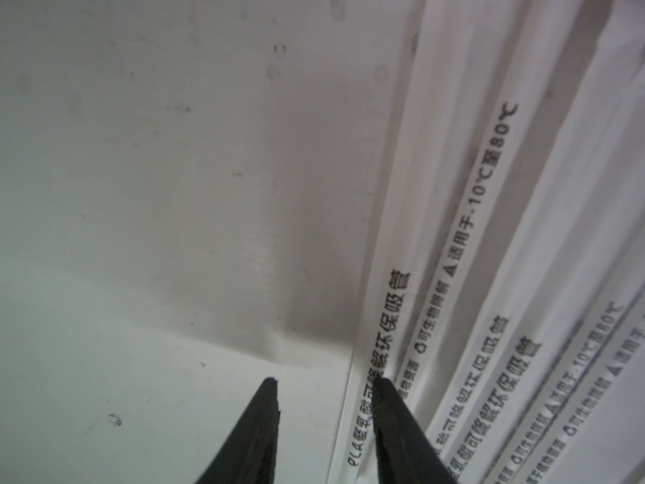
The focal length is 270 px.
Prompt: What distance is the bench at (117, 209) from the camera at (inches)? Round it.
Response: 3

Prompt: What distance is the outermost loose straw at (390, 313) from the camera at (inches)? Round it.
Response: 4

Prompt: What distance is point (163, 187) from the camera at (inches)? Round it.
Response: 3

Prompt: What distance is point (259, 107) from the camera at (inches)? Round it.
Response: 3

Prompt: What distance is point (486, 170) from the camera at (inches)? Round it.
Response: 3

Prompt: What distance is point (422, 329) from the camera at (inches)? Round it.
Response: 4

